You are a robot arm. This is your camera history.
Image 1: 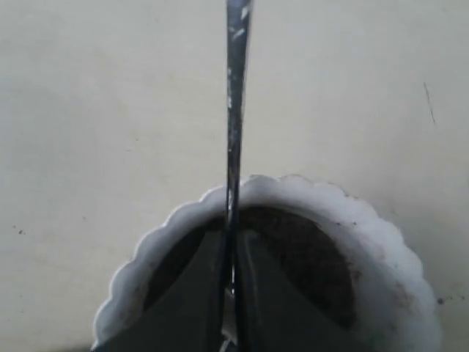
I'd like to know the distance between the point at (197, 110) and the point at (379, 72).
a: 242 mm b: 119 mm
b
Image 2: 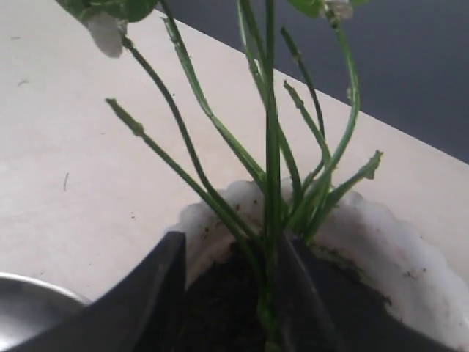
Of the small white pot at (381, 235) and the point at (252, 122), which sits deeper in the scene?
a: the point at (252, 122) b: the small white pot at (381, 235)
a
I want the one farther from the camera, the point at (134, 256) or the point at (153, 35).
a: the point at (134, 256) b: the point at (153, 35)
b
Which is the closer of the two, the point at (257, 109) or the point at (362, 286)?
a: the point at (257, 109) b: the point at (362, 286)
b
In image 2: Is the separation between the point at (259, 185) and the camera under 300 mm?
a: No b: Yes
b
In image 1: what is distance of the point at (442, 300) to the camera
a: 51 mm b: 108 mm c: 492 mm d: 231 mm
d
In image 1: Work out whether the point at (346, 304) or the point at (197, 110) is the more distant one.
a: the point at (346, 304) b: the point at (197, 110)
b
